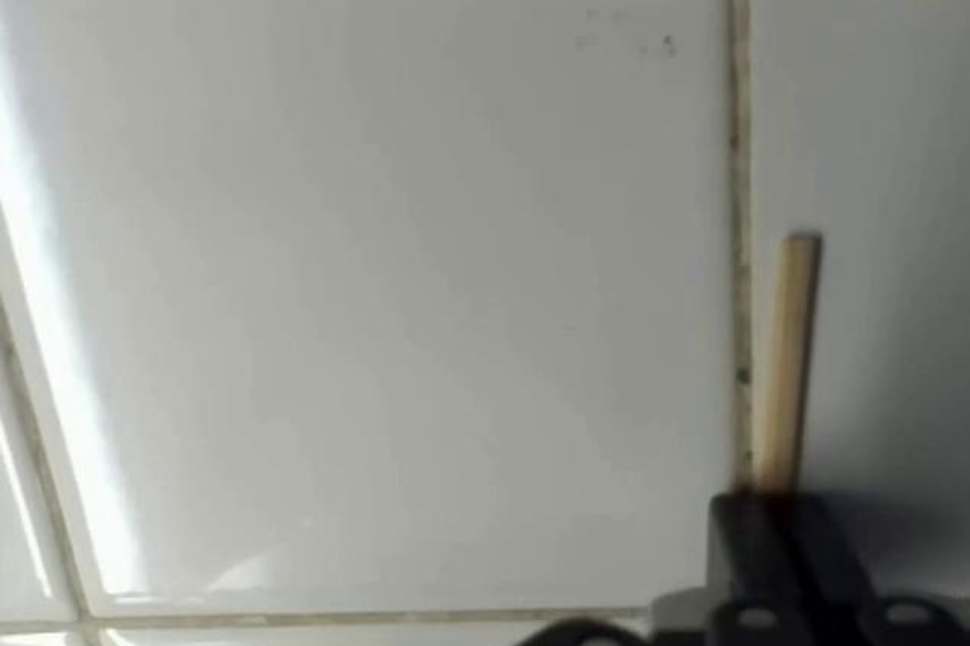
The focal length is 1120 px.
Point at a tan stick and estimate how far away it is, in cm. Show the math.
Position in the image: (776, 457)
Opposite edges: (773, 494), (799, 234)
Size in pixels = √((799 − 773)² + (494 − 234)²) = 261 px
Real size ≈ 3.9 cm
Depth = focal length × real size ÷ size in pixels = 1120 × 3.9 ÷ 261 = 16.7 cm
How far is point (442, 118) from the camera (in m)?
0.152
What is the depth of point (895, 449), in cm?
16.4
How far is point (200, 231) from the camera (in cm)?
16.0
